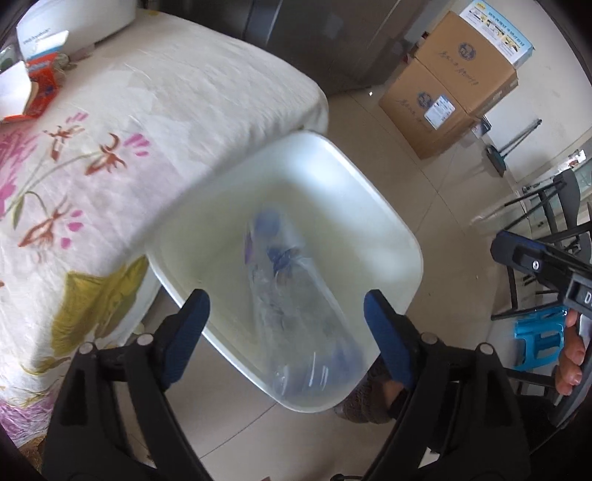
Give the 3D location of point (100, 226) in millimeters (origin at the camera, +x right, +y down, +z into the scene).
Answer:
(-105, -3, 97)

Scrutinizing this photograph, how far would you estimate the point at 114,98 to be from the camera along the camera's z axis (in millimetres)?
128

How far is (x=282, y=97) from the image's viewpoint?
0.178 metres

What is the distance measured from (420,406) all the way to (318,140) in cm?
24.8

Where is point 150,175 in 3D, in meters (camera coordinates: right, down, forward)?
(-0.082, -0.035, 0.117)

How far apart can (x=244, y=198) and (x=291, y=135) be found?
0.326 ft

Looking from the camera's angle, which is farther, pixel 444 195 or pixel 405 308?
pixel 444 195

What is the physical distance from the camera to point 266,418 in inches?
13.20

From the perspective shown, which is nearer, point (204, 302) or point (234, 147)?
point (204, 302)

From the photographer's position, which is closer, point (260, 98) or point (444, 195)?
point (260, 98)

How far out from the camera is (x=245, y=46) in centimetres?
20.4

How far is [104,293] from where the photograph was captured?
0.413 feet

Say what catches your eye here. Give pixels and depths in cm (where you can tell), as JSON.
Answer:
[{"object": "floral cloth", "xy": [111, 148], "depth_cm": 11.4}, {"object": "orange box", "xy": [41, 84]}, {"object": "clear plastic bottle", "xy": [292, 296]}, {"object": "white bin", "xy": [391, 221], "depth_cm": 24.0}]

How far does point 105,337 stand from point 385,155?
831 mm

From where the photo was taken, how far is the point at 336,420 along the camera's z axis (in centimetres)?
36.7

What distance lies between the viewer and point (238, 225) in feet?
1.031

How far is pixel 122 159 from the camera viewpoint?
0.114m

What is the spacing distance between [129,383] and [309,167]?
271 millimetres
